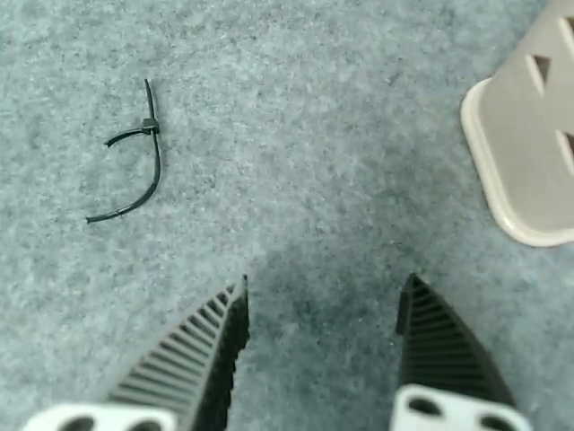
farther from lens, the point at <17, 65> or the point at <75, 353>: the point at <17, 65>
the point at <387, 406> range from camera: 0.143 m
lens-to-point at <254, 256> distance: 0.155 m
depth to the point at <23, 281>: 0.150 m
measured distance the point at <387, 406> to the point at <129, 124>: 0.146 m
the point at <365, 259> camera range: 0.156 m
